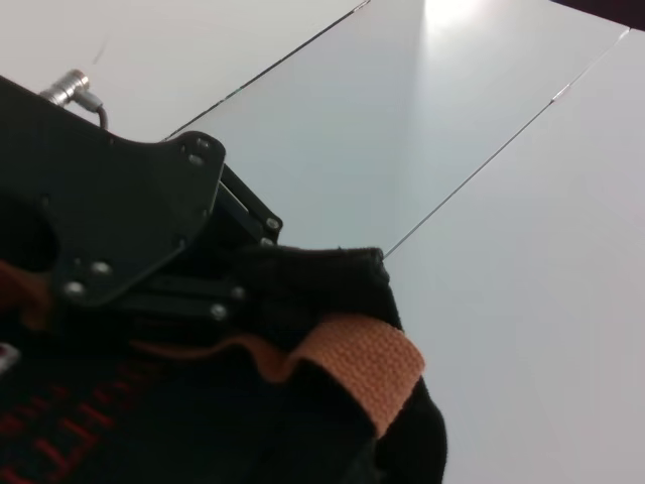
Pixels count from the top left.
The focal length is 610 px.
### Give the pixel coordinates of the strap. Write "null" for anything that's not in the picture.
column 368, row 368

### How far is point column 329, row 429 from me, looking through this camera? [mm] Answer in a sentence.
That's 150 millimetres.

